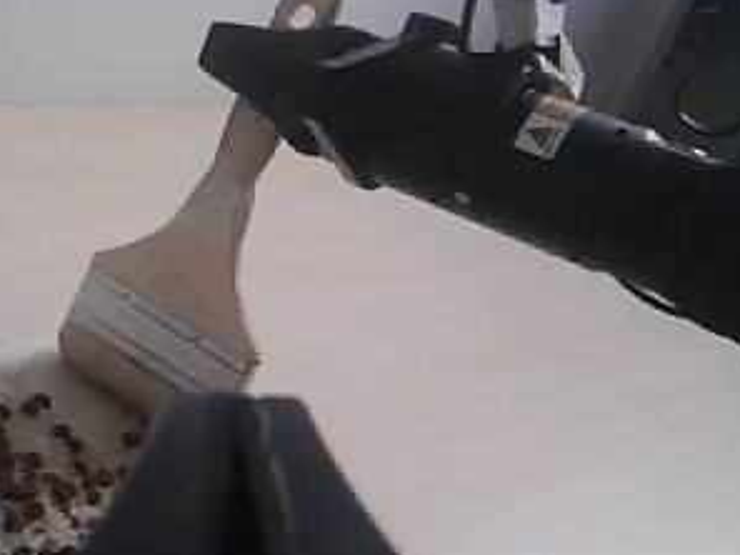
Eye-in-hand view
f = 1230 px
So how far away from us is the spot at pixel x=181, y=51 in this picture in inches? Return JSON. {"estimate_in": 36.3}
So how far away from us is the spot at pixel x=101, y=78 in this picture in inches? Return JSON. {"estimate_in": 34.5}
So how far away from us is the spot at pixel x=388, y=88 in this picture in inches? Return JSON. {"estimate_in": 17.4}
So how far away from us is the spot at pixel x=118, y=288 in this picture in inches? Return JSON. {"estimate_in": 21.1}
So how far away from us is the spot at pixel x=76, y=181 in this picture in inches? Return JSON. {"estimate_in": 29.7}
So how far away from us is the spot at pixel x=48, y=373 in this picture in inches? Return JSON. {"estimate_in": 21.8}
